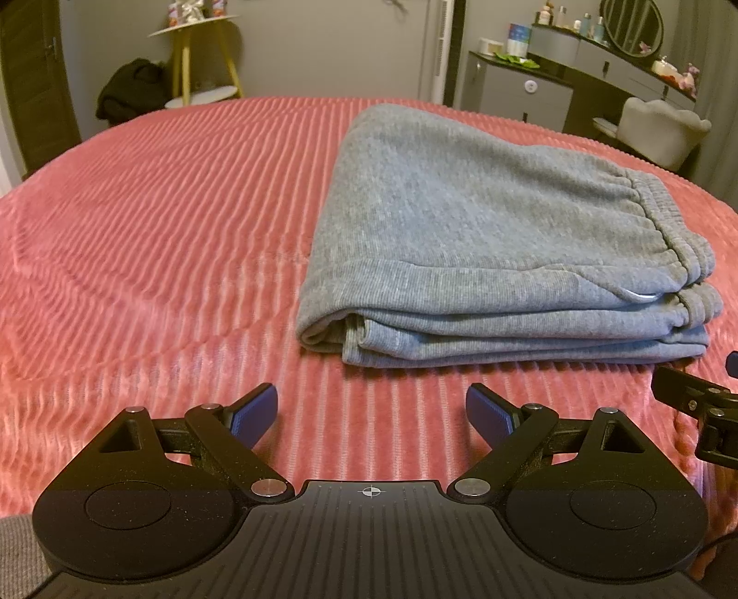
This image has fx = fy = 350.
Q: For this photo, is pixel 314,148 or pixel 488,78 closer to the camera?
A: pixel 314,148
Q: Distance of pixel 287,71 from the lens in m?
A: approx. 1.458 meters
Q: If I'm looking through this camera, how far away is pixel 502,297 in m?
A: approx. 0.153 meters
